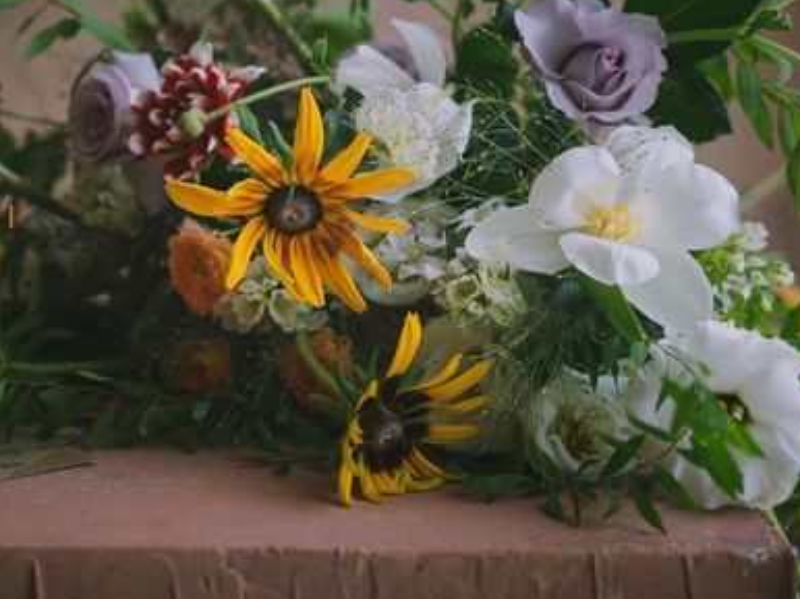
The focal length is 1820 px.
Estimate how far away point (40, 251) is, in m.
0.906
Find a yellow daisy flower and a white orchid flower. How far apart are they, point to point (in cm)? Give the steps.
Yellow daisy flower: at (301, 210), depth ≈ 69.9 cm
White orchid flower: at (622, 222), depth ≈ 67.1 cm
Difference in the image plane ≈ 11.7 cm
Depth difference = 69.9 - 67.1 = 2.8 cm
Total distance = sqrt(difference in the image plane^2 + depth difference^2) = sqrt(11.7^2 + 2.8^2) = 12.0 cm
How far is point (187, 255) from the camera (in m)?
0.760
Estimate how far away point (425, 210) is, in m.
0.739
